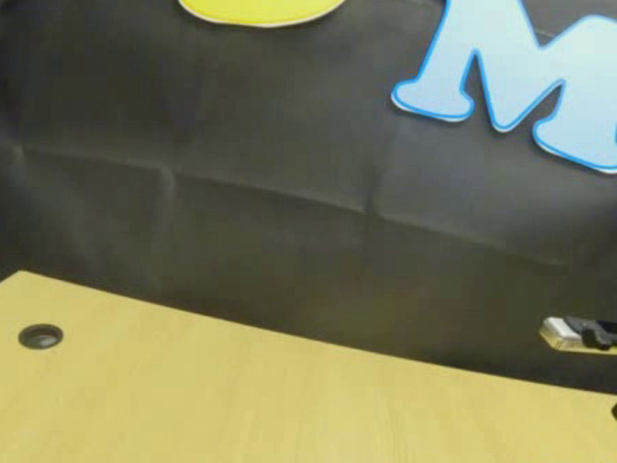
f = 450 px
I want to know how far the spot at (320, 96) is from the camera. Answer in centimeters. approx. 72.0 centimeters
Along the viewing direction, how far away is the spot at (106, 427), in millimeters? approx. 397 millimeters
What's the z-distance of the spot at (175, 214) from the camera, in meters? approx. 0.763 meters
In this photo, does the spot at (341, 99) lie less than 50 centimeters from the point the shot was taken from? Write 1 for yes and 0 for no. 0
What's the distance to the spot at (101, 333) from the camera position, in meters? approx. 0.590 meters
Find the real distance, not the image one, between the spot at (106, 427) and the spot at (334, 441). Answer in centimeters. approx. 26.3 centimeters
